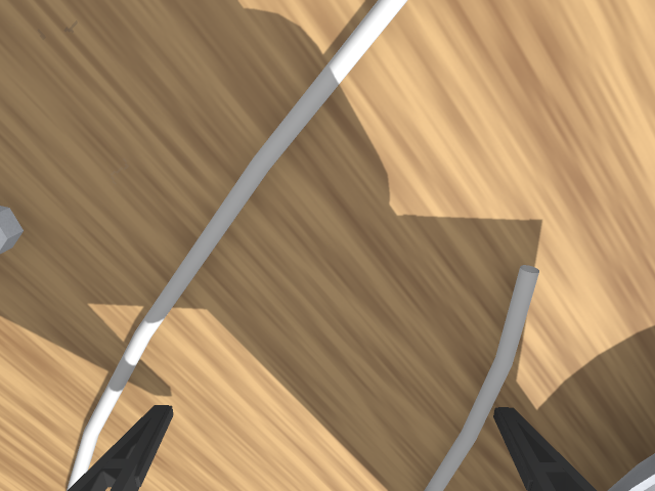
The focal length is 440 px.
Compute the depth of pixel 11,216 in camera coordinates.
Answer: Estimated at 12.6 cm.
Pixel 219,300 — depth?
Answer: Approximately 13.4 cm.
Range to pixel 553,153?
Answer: Maybe 11.2 cm.
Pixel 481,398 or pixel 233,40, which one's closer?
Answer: Going with pixel 233,40.
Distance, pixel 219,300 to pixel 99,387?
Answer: About 5.8 cm.
